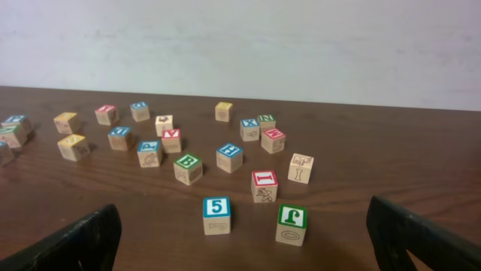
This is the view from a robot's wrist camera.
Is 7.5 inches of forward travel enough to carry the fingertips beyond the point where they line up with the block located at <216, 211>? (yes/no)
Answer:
Yes
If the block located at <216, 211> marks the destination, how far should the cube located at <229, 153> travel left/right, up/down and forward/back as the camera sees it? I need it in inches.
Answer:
0.5 to the left, 2.3 down, 3.8 back
